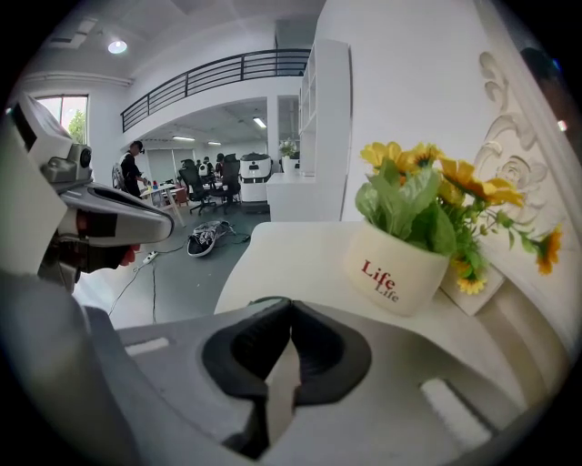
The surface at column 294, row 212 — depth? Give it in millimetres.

That's 1055mm.

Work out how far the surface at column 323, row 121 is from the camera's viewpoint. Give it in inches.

About 29.6in.

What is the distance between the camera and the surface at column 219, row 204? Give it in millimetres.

Its depth is about 2741mm.

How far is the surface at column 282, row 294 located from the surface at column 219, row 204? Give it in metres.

3.125m

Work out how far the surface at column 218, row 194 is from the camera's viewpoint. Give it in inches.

Roughly 94.1in from the viewpoint.

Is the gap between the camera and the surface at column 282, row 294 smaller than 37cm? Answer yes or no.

yes

